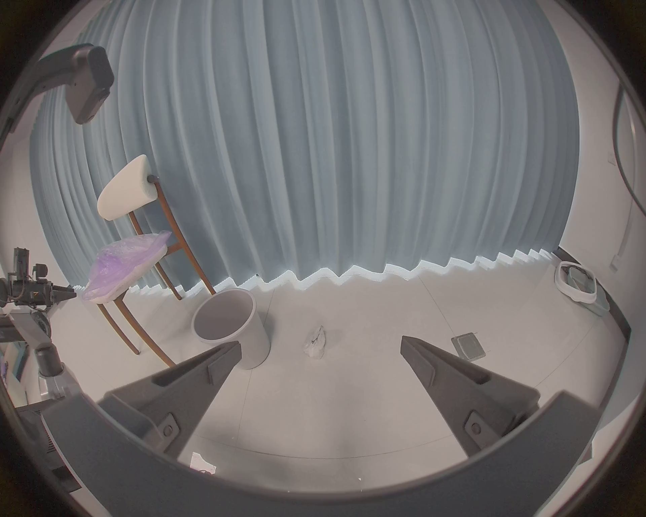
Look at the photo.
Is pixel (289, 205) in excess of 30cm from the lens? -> yes
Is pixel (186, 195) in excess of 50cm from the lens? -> yes
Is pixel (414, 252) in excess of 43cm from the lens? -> yes
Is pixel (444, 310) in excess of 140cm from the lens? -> no
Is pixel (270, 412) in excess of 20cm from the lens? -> yes
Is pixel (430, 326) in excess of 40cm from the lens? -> yes
